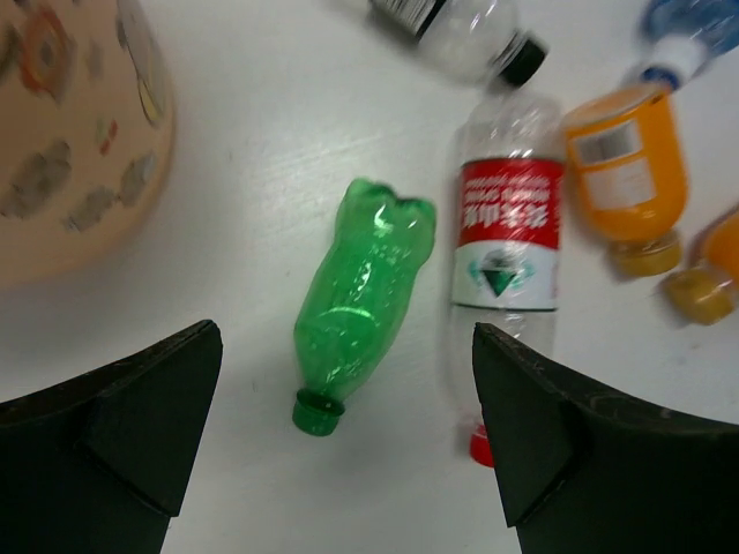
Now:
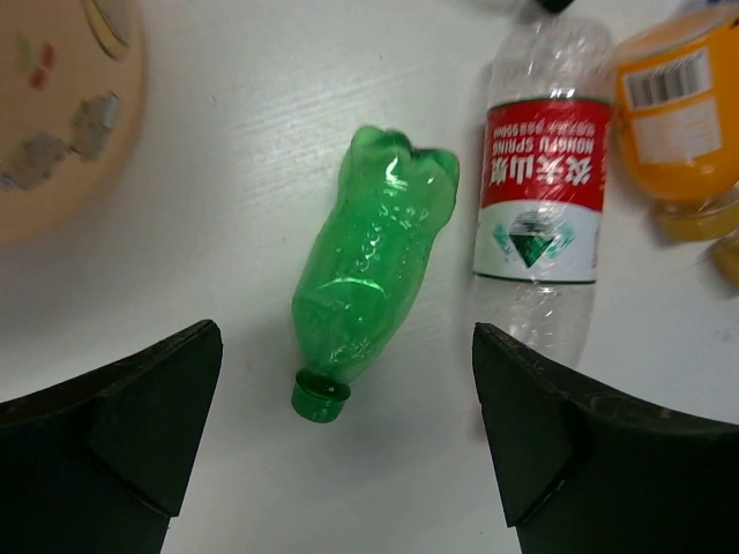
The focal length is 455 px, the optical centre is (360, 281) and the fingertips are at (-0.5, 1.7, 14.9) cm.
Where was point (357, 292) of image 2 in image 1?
[351, 320]
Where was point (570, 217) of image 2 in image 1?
[531, 255]
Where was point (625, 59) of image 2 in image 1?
[571, 126]
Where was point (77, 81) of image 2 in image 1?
[129, 147]
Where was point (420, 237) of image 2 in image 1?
[404, 271]
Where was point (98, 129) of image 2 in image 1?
[138, 182]
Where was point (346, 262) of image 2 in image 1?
[342, 293]
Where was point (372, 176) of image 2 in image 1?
[364, 219]
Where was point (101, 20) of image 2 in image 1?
[148, 99]
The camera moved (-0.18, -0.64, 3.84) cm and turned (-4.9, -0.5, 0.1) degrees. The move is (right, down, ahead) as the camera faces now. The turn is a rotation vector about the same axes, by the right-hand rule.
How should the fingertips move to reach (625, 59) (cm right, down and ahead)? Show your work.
Match in image 1: (571, 126)
Lens distortion: small
With the camera's turn undone = (571, 126) rotated by (4.9, 0.5, -0.1) degrees = (583, 80)
Shift in x = 583 − 625 = -42 px
Pixels from centre = 583 − 360 = 223 px
Depth = (focal length × move right − pixels from centre × move ahead) ÷ shift = (455 × (-0.18) − 223 × 3.84) ÷ (-42) = (-81.9 − 856.32) ÷ (-42) = -938.22 ÷ (-42) = 22.3 cm
Right of the camera ≈ 13.2 cm
Down from the camera ≈ -11.0 cm
From the fingertips = (right, down, depth) − fingertips = (13.2, -11.0, 22.3) − (-0.5, 1.7, 14.9) = (13.7, -12.7, 7.4) cm
Would closing now pinch that exact spot? no
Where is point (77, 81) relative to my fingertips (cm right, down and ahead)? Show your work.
Match in image 1: (129, 147)
Lens distortion: small
With the camera's turn undone = (129, 147) rotated by (4.9, 0.5, -0.1) degrees = (127, 105)
Shift in x = 127 − 77 = 50 px
Pixels from centre = 127 − 360 = -233 px
Depth = (focal length × move right − pixels from centre × move ahead) ÷ shift = (455 × (-0.18) − (-233) × 3.84) ÷ 50 = (-81.9 − (-894.72)) ÷ 50 = 812.82 ÷ 50 = 16.3 cm
Right of the camera ≈ -10.3 cm
Down from the camera ≈ -7.3 cm
From the fingertips = (right, down, depth) − fingertips = (-10.3, -7.3, 16.3) − (-0.5, 1.7, 14.9) = (-9.8, -9.0, 1.4) cm
Would closing now pinch that exact spot? no
